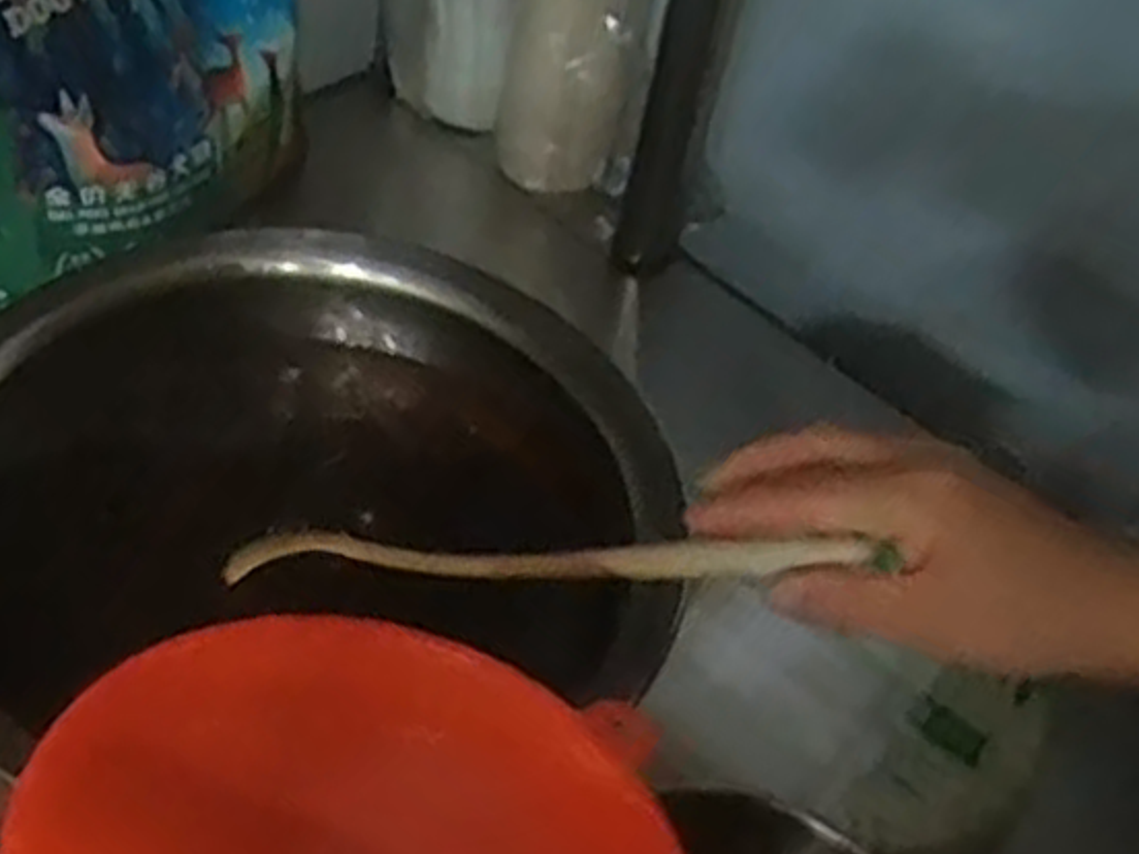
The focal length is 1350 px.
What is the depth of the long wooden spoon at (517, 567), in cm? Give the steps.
Edge pixels: (231, 558), (894, 554)
Physical size parallel to the image plane ≈ 25.2 cm
Apparent size = √((894 - 231)² + (558 - 554)²) = 663 px
Depth = focal length × physical size / apparent size = 1350 × 25.2 / 663 = 51.3 cm
